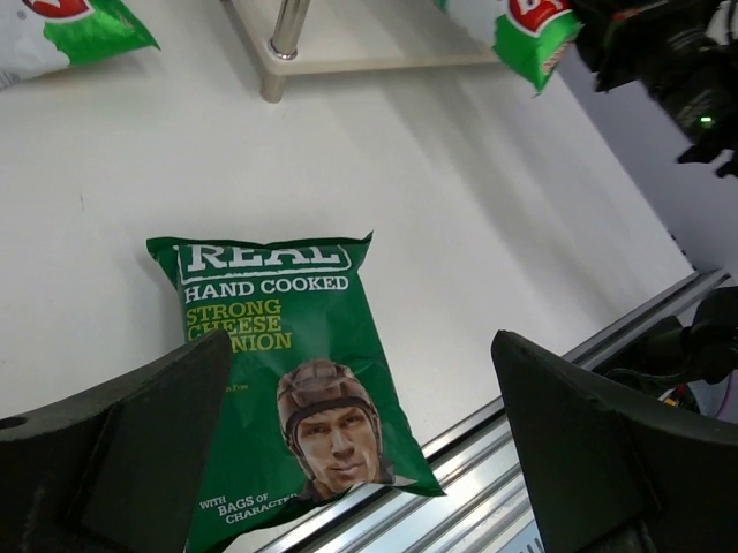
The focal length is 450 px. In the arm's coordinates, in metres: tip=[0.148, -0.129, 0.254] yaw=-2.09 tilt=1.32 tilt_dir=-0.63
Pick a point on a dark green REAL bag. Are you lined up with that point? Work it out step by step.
Dark green REAL bag: at (314, 425)
Spot straight below the gripper: (263, 414)
Gap right in the picture ≈ 0.035 m
Gap up in the picture ≈ -0.005 m
Picture right, in the arm's axes = (cos(yaw), sin(yaw)) = (cos(-2.09), sin(-2.09)) = (-0.496, -0.868)
Picture up, in the arm's axes = (-sin(yaw), cos(yaw)) = (0.868, -0.496)
Move = gap right × picture right + gap up × picture up = 0.035 × (-0.496, -0.868) + (-0.005) × (0.868, -0.496) = (-0.022, -0.028) m
Goal = tip + move = (0.148, -0.129) + (-0.022, -0.028) = (0.126, -0.157) m
Length of the move = √((-0.022)² + (-0.028)²) = 0.036 m
Lined up (within 0.02 m)? 0.036 ≥ 0.02, so no
